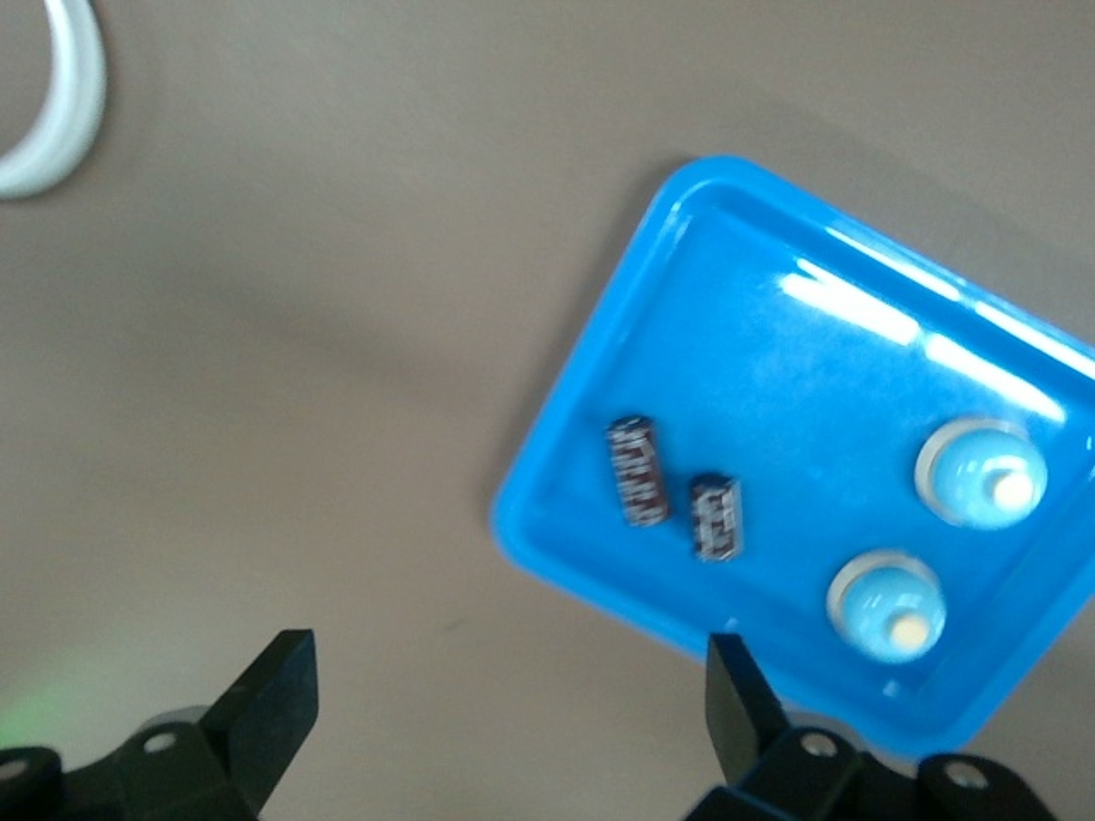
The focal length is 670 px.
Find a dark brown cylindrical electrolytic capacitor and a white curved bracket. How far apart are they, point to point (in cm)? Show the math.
Dark brown cylindrical electrolytic capacitor: pixel (637, 466), depth ≈ 38.1 cm
White curved bracket: pixel (62, 132), depth ≈ 37.7 cm
Difference across the image ≈ 38.1 cm
Depth difference = 38.1 − 37.7 = 0.4 cm
Straight-line distance = √(difference across the image² + depth difference²) = √(38.1² + 0.4²) = 38.1 cm
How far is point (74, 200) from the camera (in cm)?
40.3
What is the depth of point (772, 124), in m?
0.36
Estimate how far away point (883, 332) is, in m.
0.38
